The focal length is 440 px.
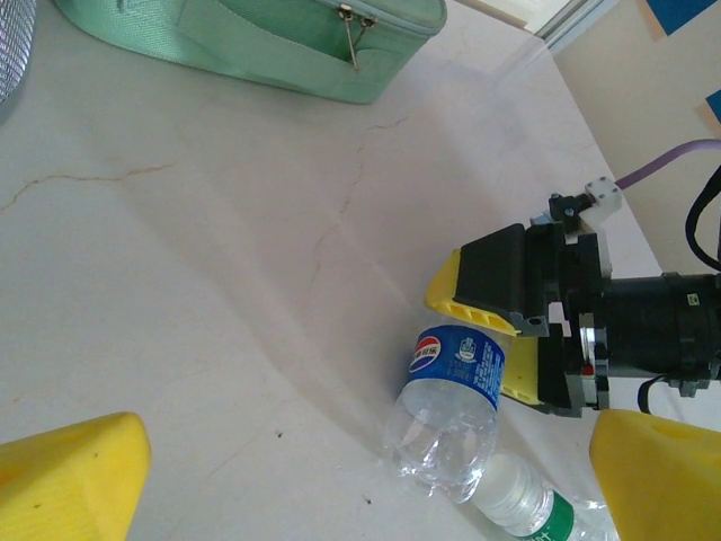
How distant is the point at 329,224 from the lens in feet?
1.018

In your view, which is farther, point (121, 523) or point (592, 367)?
point (592, 367)

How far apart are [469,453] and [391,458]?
0.168 ft

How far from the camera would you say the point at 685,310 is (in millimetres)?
227

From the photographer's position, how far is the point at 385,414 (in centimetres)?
27.5

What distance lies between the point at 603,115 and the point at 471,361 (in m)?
0.648

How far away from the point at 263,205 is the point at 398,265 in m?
0.109

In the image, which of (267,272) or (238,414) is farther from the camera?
(267,272)

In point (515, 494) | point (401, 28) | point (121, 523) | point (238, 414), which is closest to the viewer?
point (121, 523)

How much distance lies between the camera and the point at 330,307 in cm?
28.4

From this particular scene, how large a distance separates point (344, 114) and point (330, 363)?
20.9 centimetres

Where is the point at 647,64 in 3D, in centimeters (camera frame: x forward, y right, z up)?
(66.6, 43.5, 31.1)

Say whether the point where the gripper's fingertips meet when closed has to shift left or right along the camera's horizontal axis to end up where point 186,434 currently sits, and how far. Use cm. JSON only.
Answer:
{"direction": "left", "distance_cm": 8.5}

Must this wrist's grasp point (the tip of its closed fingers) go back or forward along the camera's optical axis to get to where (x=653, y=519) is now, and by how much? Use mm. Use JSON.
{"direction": "back", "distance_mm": 18}

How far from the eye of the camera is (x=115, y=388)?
0.201 meters

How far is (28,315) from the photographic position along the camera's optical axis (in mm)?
194

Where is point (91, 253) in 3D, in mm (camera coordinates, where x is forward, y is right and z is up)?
(218, -134, 8)

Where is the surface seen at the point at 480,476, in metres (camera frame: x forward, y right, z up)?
(0.237, 0.064, -0.111)

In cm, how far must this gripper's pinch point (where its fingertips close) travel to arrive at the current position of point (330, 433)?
16.8

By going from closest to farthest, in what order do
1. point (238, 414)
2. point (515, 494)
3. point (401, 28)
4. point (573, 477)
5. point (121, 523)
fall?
point (121, 523)
point (238, 414)
point (515, 494)
point (401, 28)
point (573, 477)

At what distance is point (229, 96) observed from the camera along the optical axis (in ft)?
1.002

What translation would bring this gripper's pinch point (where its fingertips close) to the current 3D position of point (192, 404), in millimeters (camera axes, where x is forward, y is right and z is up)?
(123, -85, -31)

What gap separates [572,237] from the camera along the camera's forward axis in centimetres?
28.6

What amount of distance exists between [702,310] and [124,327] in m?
0.290

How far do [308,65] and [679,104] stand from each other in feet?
2.026

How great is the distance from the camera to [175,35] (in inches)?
10.42
